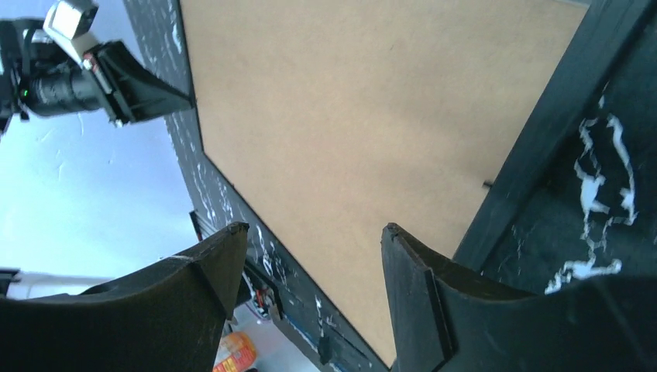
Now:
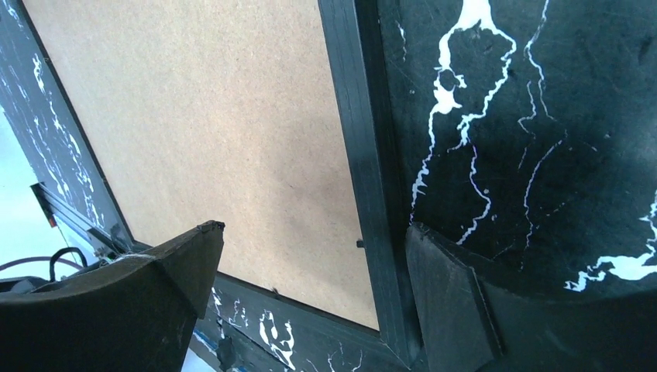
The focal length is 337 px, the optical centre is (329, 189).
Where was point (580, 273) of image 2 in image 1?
[556, 278]
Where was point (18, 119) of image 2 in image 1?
[186, 165]
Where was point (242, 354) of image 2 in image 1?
[337, 351]
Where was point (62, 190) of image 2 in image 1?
[210, 216]
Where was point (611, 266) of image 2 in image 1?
[574, 272]
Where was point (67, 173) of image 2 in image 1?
[215, 204]
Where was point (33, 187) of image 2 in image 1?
[191, 213]
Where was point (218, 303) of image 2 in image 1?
[319, 306]
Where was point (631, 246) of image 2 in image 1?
[581, 257]
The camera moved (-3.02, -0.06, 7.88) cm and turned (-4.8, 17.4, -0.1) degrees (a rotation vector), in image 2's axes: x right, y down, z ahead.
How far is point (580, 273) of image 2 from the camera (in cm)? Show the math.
Match in image 1: (556, 278)
Lens distortion: small
Corrected for the turn = (556, 278) rotated by (4.8, -17.4, 0.1) degrees = (427, 239)
Disparity in x = 427 - 580 = -153 px
Pixels from centre = 427 - 329 = 98 px
Depth = (focal length * move right - pixels from centre * move ahead) / disparity = (337 * (-3.02) - 98 * 7.88) / (-153) = (-1017.74 - 772.24) / (-153) = -1789.98 / (-153) = 11.7 cm
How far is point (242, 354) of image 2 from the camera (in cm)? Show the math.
Match in image 1: (337, 351)
Lens distortion: small
Corrected for the turn = (337, 351) rotated by (4.8, -17.4, 0.1) degrees = (233, 323)
Disparity in y = 323 - 354 = -31 px
Pixels from centre = 323 - 189 = 134 px
Depth = (focal length * move down - pixels from centre * move ahead) / disparity = (337 * (-0.06) - 134 * 7.88) / (-31) = (-20.22 - 1055.92) / (-31) = -1076.14 / (-31) = 34.7 cm
